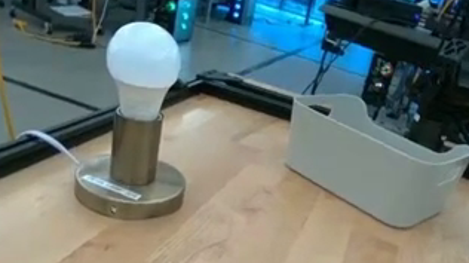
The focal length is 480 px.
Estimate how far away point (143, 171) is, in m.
0.43
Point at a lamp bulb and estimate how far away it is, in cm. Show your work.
Pixel: (143, 55)
Edges: (143, 23), (143, 119)
Apparent size = 119 - 23 = 96 px
Real size: about 7.7 cm
Depth = focal length * real size / apparent size = 480 * 7.7 / 96 = 38.5 cm
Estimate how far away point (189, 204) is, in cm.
45.8
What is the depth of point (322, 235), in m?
0.47
